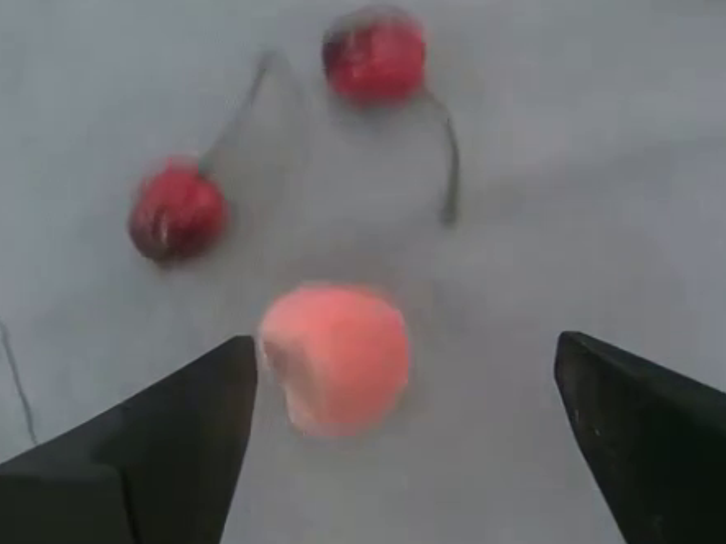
**Give me the in-plane correction for aiming the gripper at the red cherry near (179, 217). Answer in a sentence.**
That's 1.9in to the left and 1.0in up.

**Camera distance of the red cherry near (179, 217)? Answer in a sentence.**
That's 4.5in.

